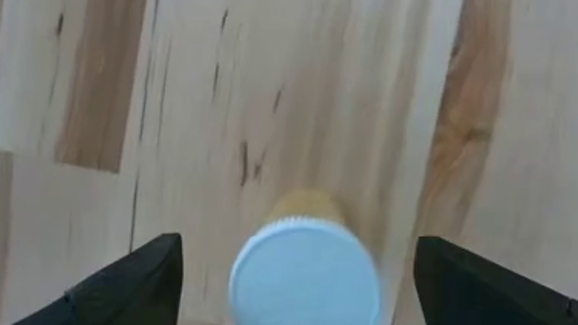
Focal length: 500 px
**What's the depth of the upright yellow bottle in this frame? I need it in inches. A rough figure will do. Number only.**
3

